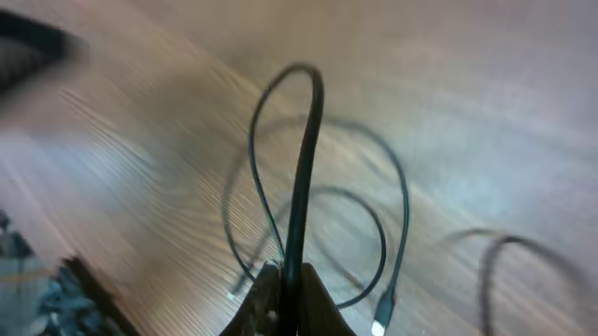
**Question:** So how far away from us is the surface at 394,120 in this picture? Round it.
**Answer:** 31 cm

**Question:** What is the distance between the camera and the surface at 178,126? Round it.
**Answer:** 41 cm

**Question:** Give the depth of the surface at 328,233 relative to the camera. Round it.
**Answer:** 32 cm

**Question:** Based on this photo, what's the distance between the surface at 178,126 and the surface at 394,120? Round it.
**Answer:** 28 cm

